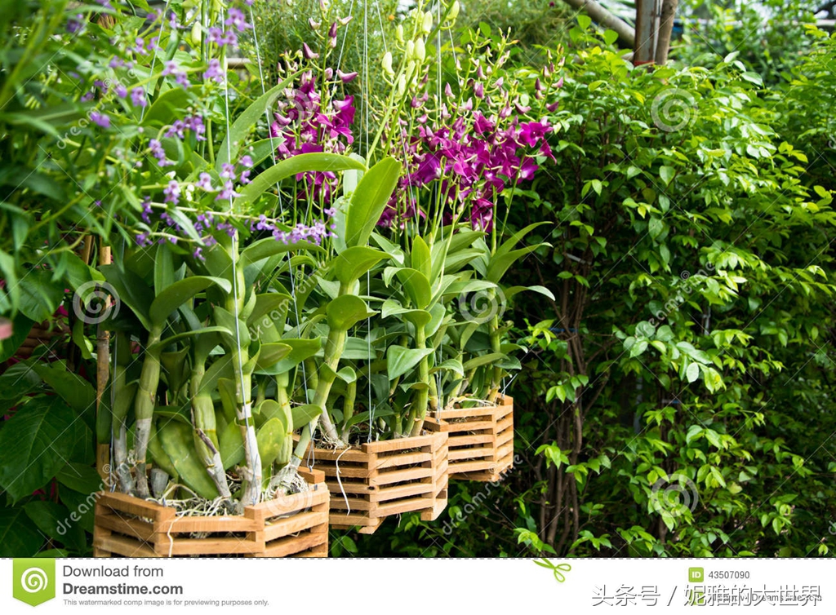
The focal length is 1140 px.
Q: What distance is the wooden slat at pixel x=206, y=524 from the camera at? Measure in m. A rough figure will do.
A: 1.14 m.
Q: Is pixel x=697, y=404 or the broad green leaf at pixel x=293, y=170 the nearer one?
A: The broad green leaf at pixel x=293, y=170.
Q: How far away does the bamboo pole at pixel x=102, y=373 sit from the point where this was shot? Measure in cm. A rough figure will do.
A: 127 cm.
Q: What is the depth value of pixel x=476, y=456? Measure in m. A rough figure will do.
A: 1.59 m.
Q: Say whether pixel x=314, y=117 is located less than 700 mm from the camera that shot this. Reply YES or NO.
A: NO.
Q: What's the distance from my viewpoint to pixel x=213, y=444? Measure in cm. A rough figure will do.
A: 116 cm.
